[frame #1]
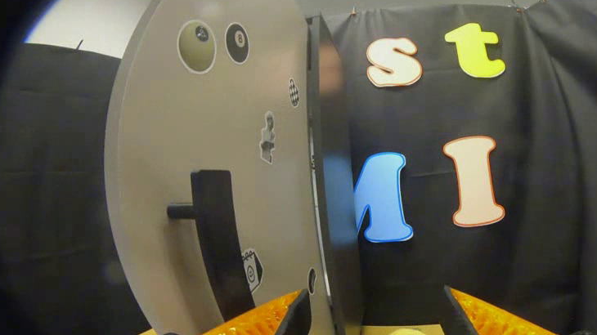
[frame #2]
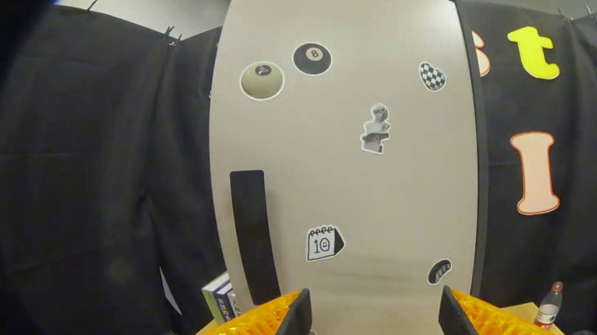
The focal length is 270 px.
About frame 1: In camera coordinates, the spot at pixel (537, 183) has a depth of 22 in.
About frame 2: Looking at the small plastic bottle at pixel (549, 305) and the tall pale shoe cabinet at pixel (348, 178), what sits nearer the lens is the tall pale shoe cabinet.
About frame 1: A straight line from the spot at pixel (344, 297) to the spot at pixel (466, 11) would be 44 in long.
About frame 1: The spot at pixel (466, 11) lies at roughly 27 in from the camera.
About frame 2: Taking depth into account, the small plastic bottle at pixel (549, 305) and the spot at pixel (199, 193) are 47 in apart.
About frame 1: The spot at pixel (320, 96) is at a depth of 18 in.
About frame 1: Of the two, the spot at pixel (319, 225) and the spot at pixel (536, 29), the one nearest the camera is the spot at pixel (319, 225).
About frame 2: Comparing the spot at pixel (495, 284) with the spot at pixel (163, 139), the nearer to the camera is the spot at pixel (495, 284).
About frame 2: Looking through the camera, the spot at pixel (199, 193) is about 38 in away.
